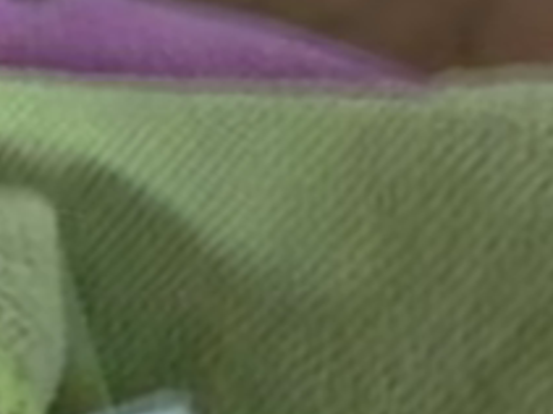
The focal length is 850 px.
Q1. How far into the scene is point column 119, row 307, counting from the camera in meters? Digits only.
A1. 0.105

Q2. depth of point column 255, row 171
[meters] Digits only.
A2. 0.110

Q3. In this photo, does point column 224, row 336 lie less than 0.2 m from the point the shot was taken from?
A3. yes

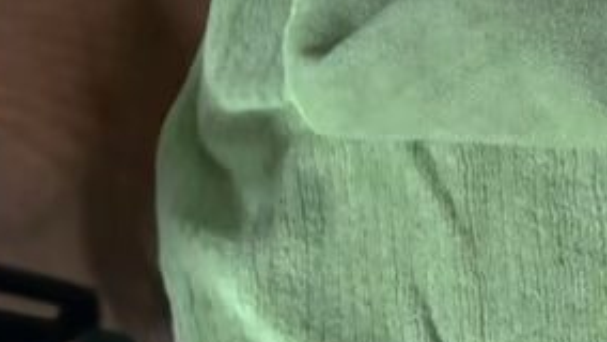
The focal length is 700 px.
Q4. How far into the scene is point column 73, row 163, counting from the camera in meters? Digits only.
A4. 0.424

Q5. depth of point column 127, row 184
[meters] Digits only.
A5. 0.396

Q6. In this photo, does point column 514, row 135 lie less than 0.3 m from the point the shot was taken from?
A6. yes

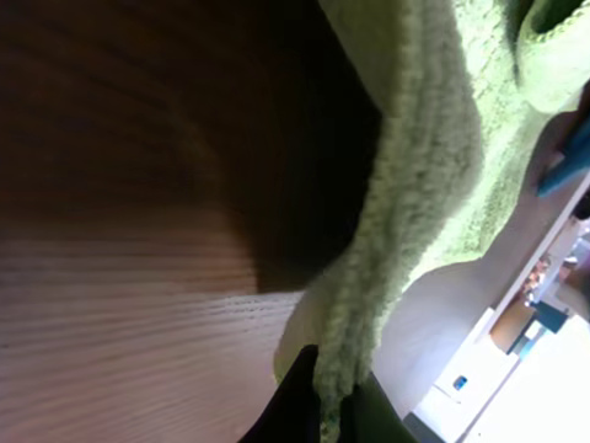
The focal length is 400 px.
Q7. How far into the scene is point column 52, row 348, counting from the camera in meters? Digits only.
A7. 0.088

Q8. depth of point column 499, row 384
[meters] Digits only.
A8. 3.159

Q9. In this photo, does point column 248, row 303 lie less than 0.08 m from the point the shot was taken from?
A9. no

